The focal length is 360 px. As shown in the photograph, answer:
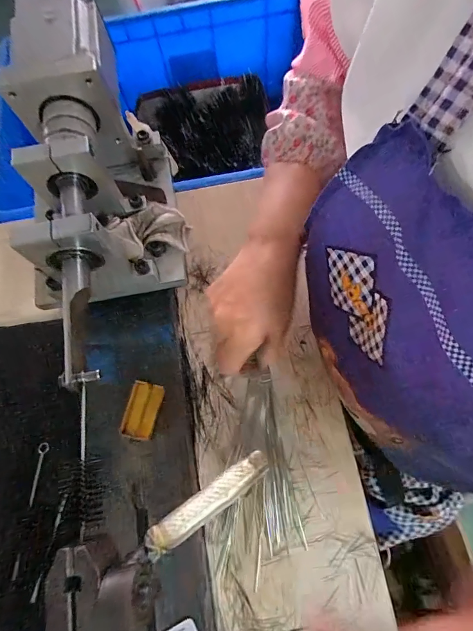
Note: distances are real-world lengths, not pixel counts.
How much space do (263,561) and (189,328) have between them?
246mm

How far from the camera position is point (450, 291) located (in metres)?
0.17

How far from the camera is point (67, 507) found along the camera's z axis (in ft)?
1.11

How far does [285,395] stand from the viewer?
388mm

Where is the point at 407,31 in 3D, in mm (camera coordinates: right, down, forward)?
(86, -143, 180)

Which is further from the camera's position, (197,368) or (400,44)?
(197,368)

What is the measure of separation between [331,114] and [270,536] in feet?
1.30

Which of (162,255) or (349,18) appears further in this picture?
(162,255)

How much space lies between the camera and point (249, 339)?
29.3 centimetres

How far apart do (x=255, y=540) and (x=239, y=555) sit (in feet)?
0.07

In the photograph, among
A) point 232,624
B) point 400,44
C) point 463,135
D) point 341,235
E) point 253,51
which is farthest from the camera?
point 253,51

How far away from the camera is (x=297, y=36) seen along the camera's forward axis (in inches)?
28.95

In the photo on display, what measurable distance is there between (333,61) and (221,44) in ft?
1.85

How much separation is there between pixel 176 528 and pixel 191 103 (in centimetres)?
78.6

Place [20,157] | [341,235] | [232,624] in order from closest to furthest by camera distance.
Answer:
1. [341,235]
2. [20,157]
3. [232,624]

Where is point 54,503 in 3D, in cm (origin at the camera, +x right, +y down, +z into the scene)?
(-17.6, 18.1, 34.4)

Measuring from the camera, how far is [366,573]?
332 mm

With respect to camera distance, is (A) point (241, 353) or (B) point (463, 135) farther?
(A) point (241, 353)

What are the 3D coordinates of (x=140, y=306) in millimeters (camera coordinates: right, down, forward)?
(-112, -10, 415)

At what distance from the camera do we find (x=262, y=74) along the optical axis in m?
0.78

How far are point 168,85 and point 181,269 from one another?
62.9 centimetres

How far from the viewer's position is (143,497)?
1.083 ft

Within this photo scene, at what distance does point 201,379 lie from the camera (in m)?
0.40
